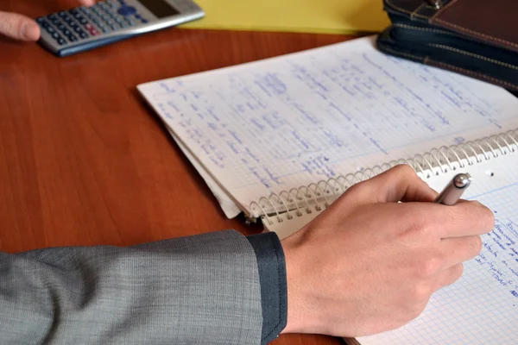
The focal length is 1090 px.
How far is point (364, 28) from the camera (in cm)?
109.1
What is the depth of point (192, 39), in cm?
107.2
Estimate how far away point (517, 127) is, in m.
0.937
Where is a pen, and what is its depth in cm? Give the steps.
Position in the image: (454, 190)
Opposite edges: (440, 203), (469, 174)
Apparent size = √((469 − 440)² + (203 − 174)²) = 41 px
Physical size ≈ 2.7 cm
Distance = focal length × physical size ÷ apparent size = 1090 × 2.7 ÷ 41 = 71.8 cm
